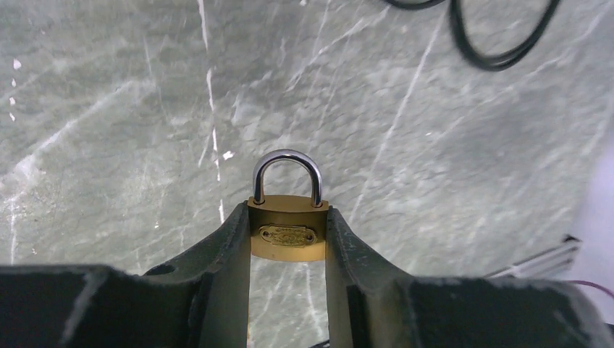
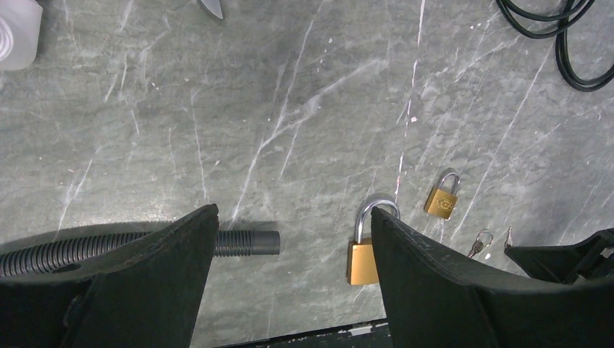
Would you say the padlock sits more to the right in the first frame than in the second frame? No.
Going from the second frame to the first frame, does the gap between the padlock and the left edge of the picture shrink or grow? Shrink.
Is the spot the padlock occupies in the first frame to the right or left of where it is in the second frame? Left.
